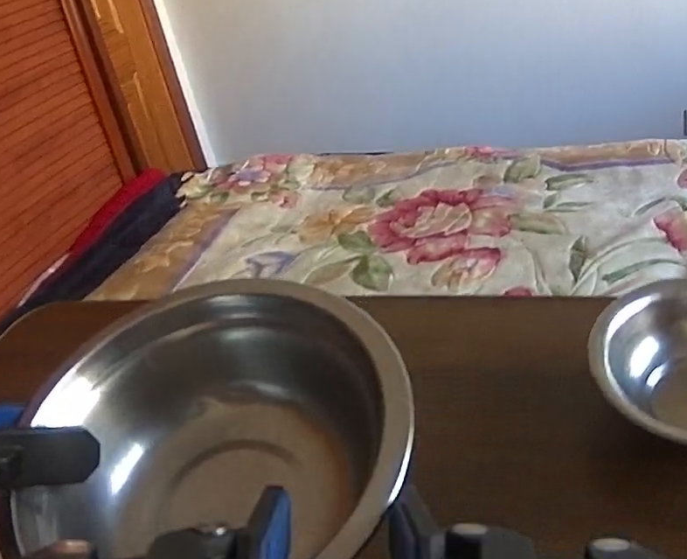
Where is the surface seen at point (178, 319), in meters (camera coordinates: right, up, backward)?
(-0.050, -0.012, -0.194)

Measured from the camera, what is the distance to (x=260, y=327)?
0.626 feet

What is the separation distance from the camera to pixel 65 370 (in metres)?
0.18

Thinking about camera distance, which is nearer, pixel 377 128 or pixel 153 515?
pixel 153 515

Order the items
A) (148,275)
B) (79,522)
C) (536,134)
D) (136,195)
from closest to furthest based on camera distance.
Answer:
1. (79,522)
2. (148,275)
3. (136,195)
4. (536,134)

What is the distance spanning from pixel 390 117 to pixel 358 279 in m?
1.29

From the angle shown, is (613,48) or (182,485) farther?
(613,48)

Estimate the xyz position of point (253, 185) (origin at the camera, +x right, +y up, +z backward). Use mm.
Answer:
(-202, 217, -1456)

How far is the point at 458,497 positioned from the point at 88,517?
192mm

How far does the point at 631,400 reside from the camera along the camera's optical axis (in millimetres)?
306

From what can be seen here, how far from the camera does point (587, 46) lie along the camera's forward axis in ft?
5.97

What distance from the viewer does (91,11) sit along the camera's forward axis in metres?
1.26

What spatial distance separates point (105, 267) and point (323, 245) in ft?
1.42

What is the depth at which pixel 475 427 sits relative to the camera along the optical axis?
34.2 cm

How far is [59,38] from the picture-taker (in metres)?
1.22

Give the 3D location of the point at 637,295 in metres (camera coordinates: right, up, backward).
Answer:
(0.166, -0.006, -0.340)

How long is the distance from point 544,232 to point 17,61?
41.33 inches

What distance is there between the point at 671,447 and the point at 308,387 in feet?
0.71

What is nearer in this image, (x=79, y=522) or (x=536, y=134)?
(x=79, y=522)

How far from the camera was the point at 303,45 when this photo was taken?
2164mm

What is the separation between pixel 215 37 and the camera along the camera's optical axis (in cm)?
225.6

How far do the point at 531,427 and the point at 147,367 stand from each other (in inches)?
8.67

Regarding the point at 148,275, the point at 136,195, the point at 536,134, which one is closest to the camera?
the point at 148,275
